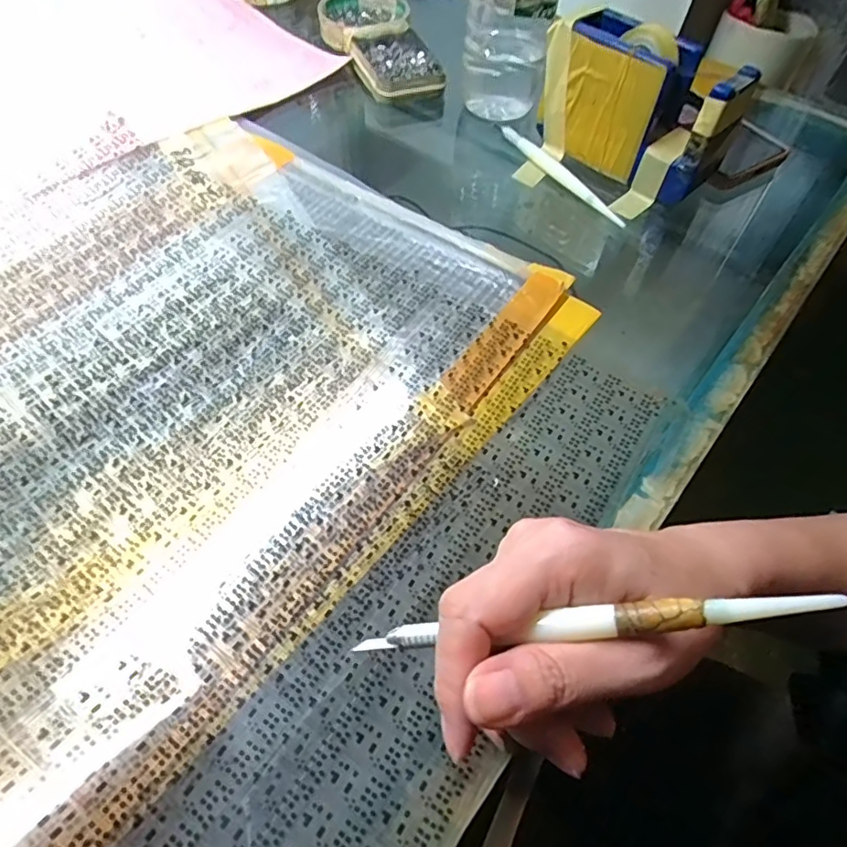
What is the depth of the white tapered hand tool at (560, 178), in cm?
41.3
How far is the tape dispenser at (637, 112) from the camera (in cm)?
39.2
